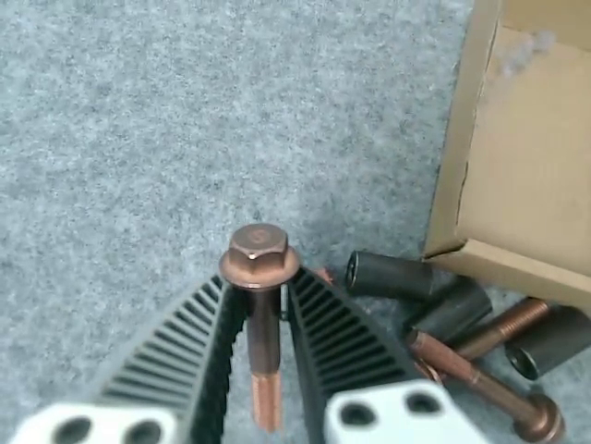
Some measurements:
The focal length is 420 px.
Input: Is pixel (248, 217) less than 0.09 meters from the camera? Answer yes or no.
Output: No
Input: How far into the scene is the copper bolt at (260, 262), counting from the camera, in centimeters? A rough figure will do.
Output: 11 centimeters
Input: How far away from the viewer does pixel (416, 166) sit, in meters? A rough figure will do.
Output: 0.21 meters
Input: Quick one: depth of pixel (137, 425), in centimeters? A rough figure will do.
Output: 7 centimeters
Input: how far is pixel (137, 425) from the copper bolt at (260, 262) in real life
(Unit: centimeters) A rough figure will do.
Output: 5 centimeters
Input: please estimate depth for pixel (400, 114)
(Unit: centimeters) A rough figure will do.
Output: 21 centimeters
